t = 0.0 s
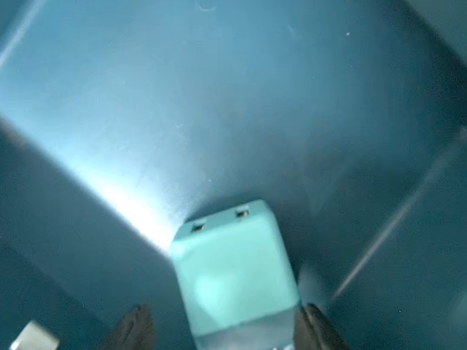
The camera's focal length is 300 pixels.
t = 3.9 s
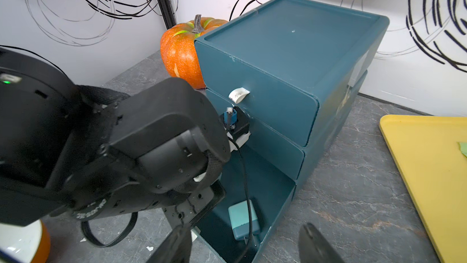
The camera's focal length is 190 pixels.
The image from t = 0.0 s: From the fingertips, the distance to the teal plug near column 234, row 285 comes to 13 mm.
